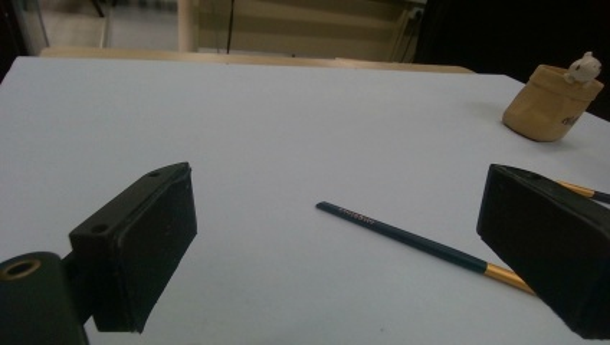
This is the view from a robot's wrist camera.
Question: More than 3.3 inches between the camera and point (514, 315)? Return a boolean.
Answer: true

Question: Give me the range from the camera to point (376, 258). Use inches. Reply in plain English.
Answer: Measured from the camera, point (376, 258) is 7.2 inches away.

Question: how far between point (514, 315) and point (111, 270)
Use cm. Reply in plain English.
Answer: The direct distance between point (514, 315) and point (111, 270) works out to 19.8 centimeters.

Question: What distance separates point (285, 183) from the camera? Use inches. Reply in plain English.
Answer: Point (285, 183) is at a depth of 8.8 inches.

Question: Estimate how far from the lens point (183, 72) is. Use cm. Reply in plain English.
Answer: From the lens, point (183, 72) is about 33.7 centimeters away.

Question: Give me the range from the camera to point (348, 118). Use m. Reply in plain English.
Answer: Looking through the camera, point (348, 118) is about 0.332 meters away.

